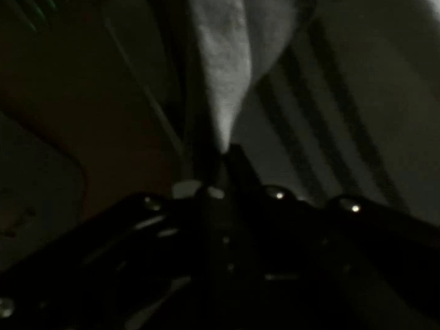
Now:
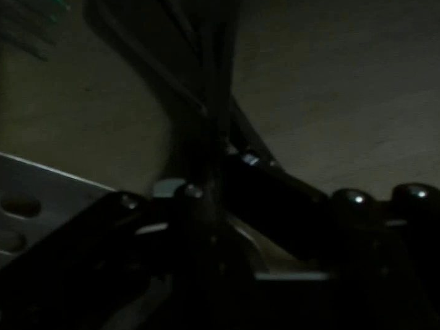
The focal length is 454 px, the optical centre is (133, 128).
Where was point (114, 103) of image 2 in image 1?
[85, 85]
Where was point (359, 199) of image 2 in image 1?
on the gripper
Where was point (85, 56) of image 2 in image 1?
[72, 40]
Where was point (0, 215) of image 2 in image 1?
out of view
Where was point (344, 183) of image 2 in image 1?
hidden
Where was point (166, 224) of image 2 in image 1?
on the gripper
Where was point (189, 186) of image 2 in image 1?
on the gripper
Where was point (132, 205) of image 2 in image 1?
on the gripper
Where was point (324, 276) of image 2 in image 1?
on the gripper
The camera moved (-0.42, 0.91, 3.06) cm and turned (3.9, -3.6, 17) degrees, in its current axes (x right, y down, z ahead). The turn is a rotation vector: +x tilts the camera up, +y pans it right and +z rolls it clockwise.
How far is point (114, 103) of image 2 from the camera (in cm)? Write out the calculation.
In image 1: (85, 85)
Lens distortion: small
With the camera's turn undone = (85, 85) rotated by (-3.9, 3.6, -17) degrees = (108, 127)
Parallax in y = 127 - 103 = 24 px
Pixels from centre = 127 - 128 = -1 px
Depth = (focal length * move down - pixels from centre * move ahead) / parallax = (454 * 0.91 - (-1) * 3.06) / 24 = (413.14 - (-3.06)) / 24 = 416.2 / 24 = 17.3 cm
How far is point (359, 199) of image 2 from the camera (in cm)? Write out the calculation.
In image 1: it moves with the camera, so can't triangulate
Depth by eye ≈ 12.5 cm
